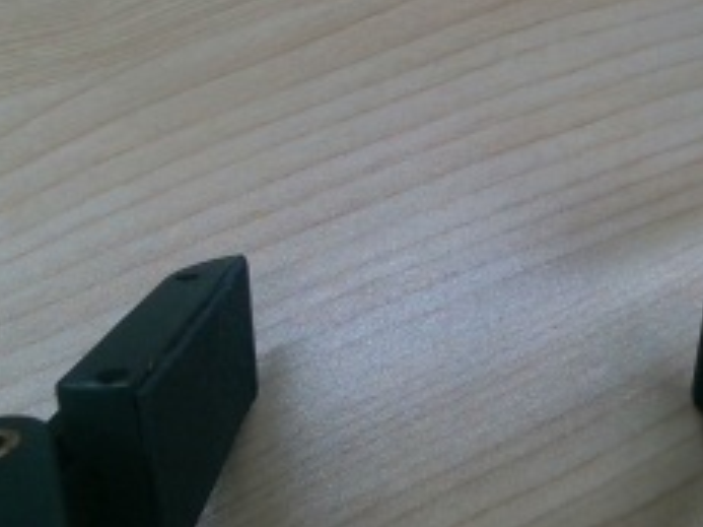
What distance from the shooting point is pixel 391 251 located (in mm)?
119

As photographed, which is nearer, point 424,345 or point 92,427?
point 92,427

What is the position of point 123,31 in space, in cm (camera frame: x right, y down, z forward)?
(-4.9, -5.0, 14.9)

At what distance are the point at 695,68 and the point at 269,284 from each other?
100 millimetres

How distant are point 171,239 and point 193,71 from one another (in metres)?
0.04

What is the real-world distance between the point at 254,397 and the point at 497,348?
4.0 centimetres

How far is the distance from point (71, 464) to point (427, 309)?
0.202 ft

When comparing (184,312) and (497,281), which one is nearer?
(184,312)

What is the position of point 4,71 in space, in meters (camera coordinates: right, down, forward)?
(-0.072, -0.040, 0.145)

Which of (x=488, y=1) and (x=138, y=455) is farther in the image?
(x=488, y=1)

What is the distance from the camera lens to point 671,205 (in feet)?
0.39

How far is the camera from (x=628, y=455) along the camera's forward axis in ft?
0.32

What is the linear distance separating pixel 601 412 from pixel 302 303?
0.172ft

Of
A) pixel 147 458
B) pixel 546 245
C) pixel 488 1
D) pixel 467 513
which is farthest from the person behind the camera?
pixel 488 1

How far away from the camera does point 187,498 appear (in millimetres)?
74

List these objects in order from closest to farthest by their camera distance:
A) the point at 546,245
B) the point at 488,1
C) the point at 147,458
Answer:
1. the point at 147,458
2. the point at 546,245
3. the point at 488,1

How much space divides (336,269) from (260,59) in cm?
5.4

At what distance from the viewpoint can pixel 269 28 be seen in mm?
147

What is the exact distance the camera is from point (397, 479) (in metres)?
0.10

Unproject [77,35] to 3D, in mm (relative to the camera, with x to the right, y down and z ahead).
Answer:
(-59, -50, 150)

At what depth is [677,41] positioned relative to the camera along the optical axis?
13.9 centimetres

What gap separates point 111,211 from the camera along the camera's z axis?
127 mm

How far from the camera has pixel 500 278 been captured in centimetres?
11.4
